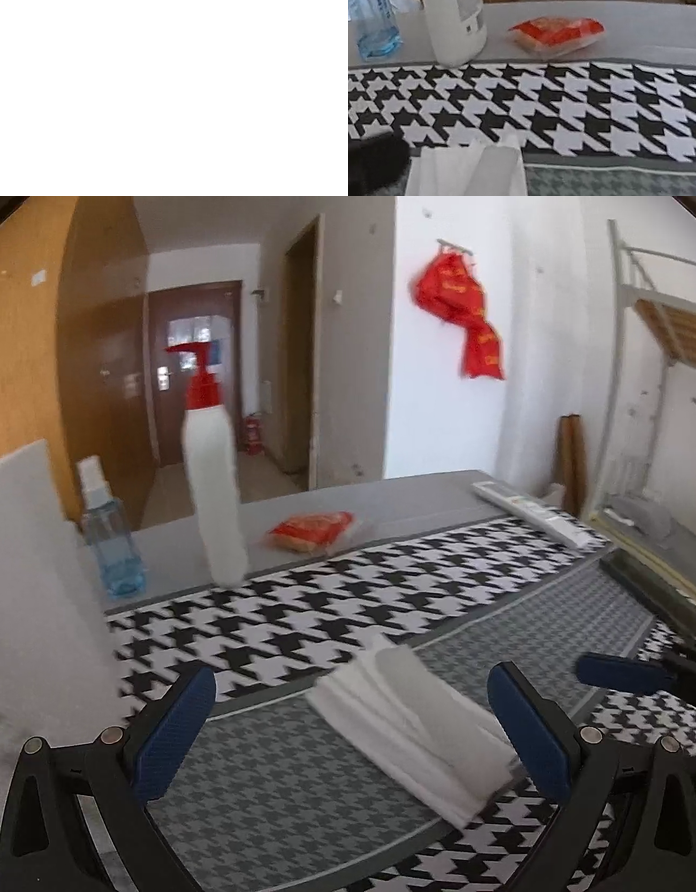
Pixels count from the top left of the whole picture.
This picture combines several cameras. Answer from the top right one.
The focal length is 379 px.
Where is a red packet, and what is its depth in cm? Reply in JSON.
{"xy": [555, 34], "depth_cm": 31.3}
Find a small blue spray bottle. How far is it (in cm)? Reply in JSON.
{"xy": [371, 13], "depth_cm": 34.5}
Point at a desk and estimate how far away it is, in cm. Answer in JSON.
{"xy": [682, 28], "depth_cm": 36.0}
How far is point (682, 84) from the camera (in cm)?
27.8
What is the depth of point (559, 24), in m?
0.320
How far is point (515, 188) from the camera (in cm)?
20.5
